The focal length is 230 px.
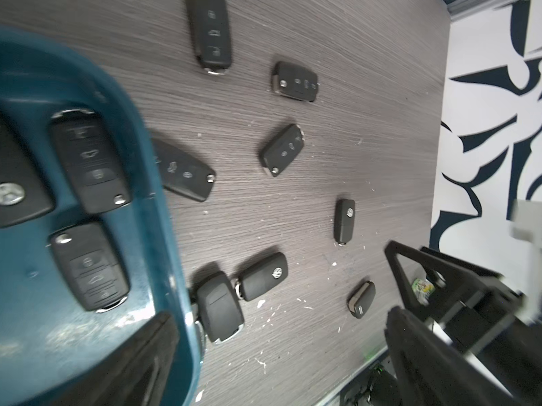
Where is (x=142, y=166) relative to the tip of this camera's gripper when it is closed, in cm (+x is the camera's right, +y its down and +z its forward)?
(-8.4, -6.9, 4.8)

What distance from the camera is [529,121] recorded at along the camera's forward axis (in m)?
0.465

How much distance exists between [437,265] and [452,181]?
537mm

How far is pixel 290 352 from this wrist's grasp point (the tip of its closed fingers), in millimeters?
282

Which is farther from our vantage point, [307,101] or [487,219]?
[487,219]

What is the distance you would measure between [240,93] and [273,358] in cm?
31.7

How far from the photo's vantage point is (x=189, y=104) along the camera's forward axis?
0.212 m

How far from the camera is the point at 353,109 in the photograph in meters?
0.354

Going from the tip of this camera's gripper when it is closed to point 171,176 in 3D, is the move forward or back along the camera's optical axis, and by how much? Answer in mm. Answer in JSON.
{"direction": "forward", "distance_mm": 98}

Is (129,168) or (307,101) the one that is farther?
(307,101)

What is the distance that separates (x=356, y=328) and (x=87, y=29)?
1.711 ft

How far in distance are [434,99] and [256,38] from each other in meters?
0.515

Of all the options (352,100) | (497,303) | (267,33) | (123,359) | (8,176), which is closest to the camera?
(123,359)

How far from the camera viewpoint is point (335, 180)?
34.8 centimetres

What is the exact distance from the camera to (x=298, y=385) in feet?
1.152

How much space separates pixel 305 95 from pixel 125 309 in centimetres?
27.6

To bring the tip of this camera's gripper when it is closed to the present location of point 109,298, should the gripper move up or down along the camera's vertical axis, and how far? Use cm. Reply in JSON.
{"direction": "down", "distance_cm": 2.0}

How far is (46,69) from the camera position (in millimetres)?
125

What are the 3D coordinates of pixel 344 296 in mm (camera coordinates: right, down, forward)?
(129, 151, 397)

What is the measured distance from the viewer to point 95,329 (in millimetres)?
186

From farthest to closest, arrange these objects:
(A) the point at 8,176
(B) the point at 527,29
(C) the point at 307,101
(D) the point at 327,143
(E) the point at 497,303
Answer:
(B) the point at 527,29
(D) the point at 327,143
(C) the point at 307,101
(E) the point at 497,303
(A) the point at 8,176

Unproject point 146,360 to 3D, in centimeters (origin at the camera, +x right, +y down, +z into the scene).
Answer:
(-4.4, 5.2, 8.3)

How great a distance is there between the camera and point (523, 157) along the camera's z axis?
0.480 m

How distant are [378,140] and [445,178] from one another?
0.340 metres

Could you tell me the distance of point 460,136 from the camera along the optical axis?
56.2cm

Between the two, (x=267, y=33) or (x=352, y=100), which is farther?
(x=352, y=100)

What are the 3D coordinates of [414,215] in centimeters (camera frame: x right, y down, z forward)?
(34.4, 2.7, 53.6)
